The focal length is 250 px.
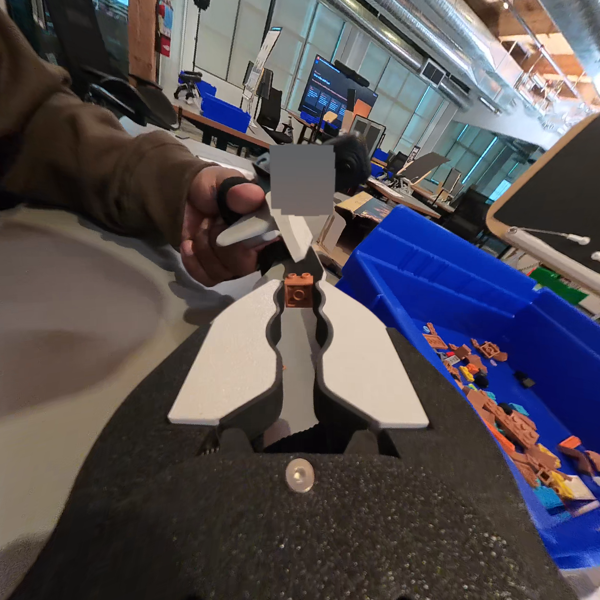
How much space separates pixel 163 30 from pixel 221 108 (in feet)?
4.438

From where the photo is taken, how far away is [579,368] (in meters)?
0.287

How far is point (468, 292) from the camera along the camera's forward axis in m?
0.302

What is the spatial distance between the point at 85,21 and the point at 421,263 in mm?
2644

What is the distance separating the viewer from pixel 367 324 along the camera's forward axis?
0.097m

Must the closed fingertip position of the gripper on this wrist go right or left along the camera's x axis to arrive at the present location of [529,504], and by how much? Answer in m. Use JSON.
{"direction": "right", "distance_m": 0.090}

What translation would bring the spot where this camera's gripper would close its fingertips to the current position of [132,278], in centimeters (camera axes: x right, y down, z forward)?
(-16.0, -1.2, 9.5)

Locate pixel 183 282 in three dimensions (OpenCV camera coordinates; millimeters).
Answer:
(-123, -19, 265)

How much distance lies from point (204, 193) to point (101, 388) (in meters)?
0.162

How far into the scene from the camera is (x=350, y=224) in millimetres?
577

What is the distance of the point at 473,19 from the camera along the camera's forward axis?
12.936ft

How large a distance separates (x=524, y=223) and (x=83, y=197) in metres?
0.652

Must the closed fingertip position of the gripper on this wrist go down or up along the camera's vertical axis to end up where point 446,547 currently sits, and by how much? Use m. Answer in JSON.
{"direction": "down", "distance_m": 0.049}

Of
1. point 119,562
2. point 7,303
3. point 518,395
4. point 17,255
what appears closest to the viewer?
point 119,562

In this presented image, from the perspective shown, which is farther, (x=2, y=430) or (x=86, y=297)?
(x=86, y=297)

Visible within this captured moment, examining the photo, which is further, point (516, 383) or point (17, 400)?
point (516, 383)

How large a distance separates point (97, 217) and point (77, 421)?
226 mm

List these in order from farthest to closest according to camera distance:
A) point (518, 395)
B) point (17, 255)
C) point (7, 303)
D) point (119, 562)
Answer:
1. point (518, 395)
2. point (17, 255)
3. point (7, 303)
4. point (119, 562)

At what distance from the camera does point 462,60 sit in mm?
4737

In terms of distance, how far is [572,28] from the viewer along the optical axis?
2537 millimetres

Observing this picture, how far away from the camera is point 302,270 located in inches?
7.16

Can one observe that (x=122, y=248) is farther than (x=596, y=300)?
No

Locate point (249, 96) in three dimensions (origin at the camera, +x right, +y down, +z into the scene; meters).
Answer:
(-0.388, -1.560, 1.926)

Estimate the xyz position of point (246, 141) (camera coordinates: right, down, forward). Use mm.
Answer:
(-367, -1082, 1714)

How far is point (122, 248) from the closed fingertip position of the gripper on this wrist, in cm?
22.8

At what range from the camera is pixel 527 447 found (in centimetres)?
19.9

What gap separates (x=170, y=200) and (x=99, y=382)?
0.539ft
